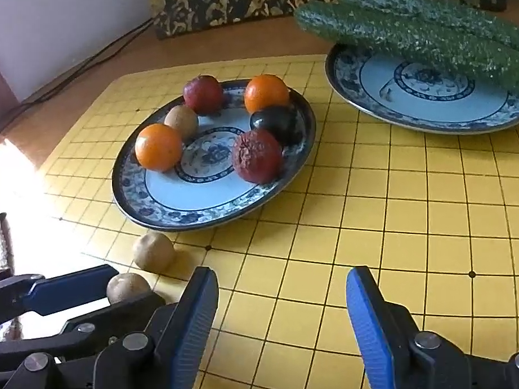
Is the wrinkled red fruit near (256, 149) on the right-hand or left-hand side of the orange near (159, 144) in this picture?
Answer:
right
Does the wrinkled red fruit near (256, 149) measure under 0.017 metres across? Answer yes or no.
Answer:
no
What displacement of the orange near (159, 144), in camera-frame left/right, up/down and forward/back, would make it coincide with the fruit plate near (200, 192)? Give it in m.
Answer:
right by 0.029, down by 0.032, back by 0.003
